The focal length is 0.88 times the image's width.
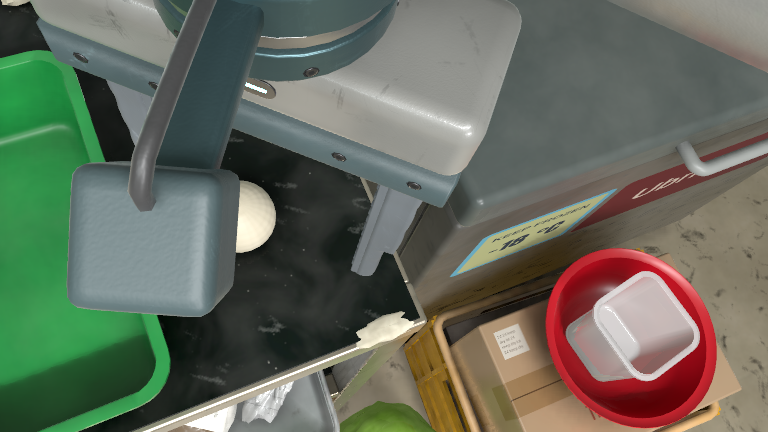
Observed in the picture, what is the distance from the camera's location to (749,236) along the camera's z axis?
1.621 meters

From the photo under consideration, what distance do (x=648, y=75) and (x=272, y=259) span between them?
48.5cm

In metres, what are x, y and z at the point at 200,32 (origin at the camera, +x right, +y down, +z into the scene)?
(-0.030, -0.030, 0.109)

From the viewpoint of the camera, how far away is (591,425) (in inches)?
37.22

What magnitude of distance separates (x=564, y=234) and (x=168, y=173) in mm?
1005

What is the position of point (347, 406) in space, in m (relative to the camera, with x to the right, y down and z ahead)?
(-0.073, 0.379, 1.350)

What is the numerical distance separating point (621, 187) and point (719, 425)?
0.845 m

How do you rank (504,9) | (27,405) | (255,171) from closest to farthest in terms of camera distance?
(504,9)
(27,405)
(255,171)

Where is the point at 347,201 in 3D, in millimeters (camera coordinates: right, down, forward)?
(-29, -11, 532)

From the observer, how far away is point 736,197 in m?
1.654

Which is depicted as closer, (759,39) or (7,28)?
(759,39)

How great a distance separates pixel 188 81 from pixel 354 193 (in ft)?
1.345

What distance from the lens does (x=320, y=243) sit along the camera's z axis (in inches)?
20.34

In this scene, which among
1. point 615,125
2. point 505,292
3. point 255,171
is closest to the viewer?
point 255,171

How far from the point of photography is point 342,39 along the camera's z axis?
158 mm

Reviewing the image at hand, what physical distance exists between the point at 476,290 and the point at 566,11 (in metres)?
0.619

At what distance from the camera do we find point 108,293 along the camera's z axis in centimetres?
10.8

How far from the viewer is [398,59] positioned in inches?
6.78

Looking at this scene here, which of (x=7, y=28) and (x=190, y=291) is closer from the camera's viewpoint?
(x=190, y=291)

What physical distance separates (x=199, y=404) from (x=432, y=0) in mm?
367

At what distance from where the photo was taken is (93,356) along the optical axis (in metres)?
0.462

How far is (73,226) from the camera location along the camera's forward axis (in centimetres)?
10.7

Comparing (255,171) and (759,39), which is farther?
(255,171)
